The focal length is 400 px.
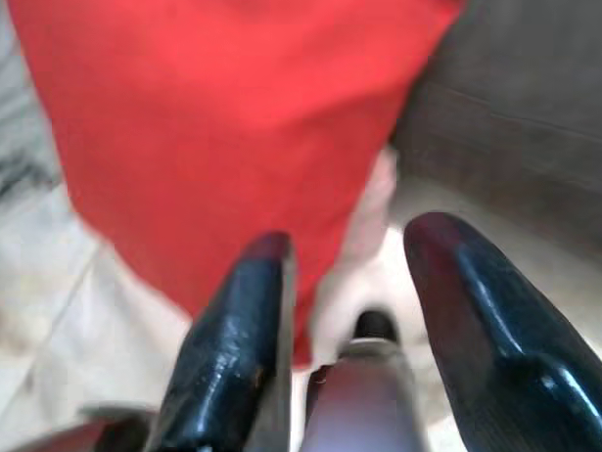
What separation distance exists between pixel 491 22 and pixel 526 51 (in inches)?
1.10

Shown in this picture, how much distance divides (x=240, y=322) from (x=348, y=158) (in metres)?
0.247

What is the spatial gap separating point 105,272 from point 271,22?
0.664 m

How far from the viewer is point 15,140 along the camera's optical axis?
0.825m

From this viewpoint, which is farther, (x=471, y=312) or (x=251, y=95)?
(x=251, y=95)

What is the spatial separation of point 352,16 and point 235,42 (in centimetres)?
7.6

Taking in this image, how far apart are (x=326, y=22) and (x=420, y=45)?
57mm

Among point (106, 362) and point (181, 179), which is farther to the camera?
point (106, 362)

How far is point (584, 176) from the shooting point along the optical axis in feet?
0.887

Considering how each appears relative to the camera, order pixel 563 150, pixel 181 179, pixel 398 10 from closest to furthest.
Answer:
pixel 398 10 < pixel 563 150 < pixel 181 179

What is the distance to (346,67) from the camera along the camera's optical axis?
0.237 m

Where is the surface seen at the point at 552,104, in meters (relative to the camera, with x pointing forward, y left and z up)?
(0.250, -0.161, 0.078)

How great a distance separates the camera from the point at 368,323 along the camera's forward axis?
2.017 feet

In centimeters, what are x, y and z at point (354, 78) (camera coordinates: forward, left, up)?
(24.0, -3.3, 9.0)

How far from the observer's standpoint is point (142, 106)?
29.4cm

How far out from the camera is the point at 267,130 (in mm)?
260

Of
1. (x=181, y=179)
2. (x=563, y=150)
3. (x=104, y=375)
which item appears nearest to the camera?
(x=563, y=150)

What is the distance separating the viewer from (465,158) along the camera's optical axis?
12.59 inches

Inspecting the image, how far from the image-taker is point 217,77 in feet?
0.845

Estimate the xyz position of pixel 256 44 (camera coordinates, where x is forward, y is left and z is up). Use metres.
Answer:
(0.247, 0.028, 0.115)

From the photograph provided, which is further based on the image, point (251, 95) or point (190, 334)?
point (251, 95)

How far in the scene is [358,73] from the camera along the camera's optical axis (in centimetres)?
23.8

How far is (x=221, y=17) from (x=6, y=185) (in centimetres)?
80.9
